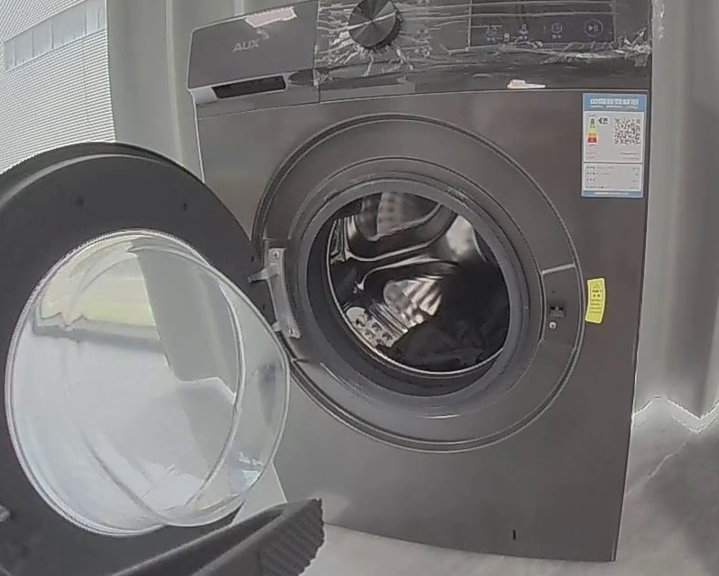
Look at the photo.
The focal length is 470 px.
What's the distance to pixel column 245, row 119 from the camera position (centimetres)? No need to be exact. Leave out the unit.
61
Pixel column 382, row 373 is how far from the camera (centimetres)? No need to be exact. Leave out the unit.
72
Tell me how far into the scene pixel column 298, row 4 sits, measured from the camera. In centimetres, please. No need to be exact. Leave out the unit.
53
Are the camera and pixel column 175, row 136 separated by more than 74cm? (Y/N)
Y
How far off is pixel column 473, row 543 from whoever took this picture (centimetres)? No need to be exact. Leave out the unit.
71
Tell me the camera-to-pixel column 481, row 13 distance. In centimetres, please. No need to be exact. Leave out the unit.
43
